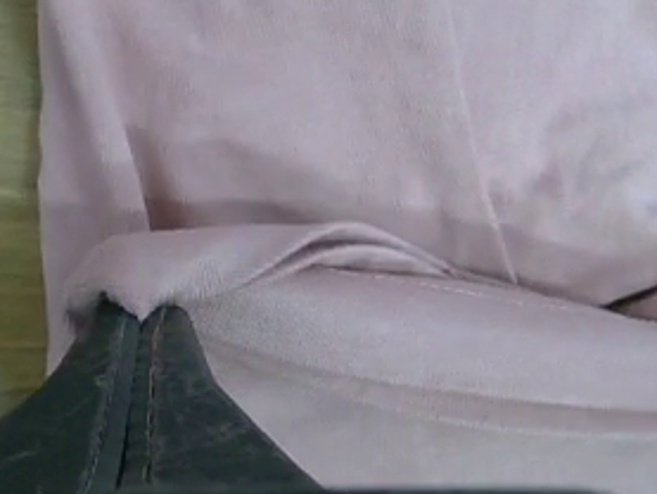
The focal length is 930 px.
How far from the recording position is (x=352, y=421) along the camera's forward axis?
7.73 inches

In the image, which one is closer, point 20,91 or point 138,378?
point 138,378

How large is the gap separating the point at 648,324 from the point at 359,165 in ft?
0.267

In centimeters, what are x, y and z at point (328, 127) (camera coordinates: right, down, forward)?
(0.0, -2.4, 18.3)

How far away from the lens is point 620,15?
20.8 cm

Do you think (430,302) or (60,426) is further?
(430,302)

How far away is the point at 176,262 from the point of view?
0.528 feet

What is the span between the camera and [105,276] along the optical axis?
6.13 inches

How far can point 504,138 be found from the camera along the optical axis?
0.662 ft

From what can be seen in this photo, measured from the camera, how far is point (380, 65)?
18.5 cm

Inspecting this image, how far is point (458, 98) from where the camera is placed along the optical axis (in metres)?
0.193

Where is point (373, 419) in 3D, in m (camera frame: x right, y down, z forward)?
(0.009, 0.036, 0.198)

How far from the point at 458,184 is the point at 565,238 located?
31mm

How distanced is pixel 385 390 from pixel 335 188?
43 millimetres

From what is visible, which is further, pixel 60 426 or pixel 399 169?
pixel 399 169

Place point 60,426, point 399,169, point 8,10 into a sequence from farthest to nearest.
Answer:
1. point 399,169
2. point 8,10
3. point 60,426

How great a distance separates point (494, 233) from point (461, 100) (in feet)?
0.098

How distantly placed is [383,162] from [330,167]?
1.1 cm

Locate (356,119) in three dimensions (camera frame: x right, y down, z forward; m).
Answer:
(0.005, -0.025, 0.186)

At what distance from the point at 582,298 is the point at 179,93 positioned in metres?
0.106

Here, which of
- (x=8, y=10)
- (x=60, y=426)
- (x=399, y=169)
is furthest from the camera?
(x=399, y=169)

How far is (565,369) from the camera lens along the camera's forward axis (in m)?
0.211

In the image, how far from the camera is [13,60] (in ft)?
0.532
